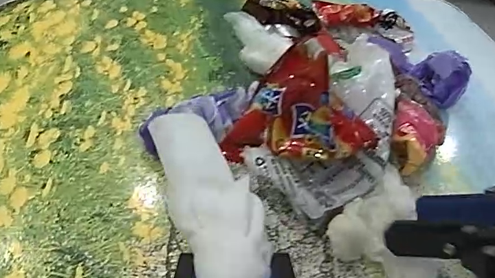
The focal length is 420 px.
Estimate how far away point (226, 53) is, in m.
0.350
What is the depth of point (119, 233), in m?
0.219
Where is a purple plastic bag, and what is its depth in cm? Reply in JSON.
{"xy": [219, 109], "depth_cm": 25.0}
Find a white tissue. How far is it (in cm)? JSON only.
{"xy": [215, 211], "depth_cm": 12.5}
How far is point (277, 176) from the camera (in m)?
0.219
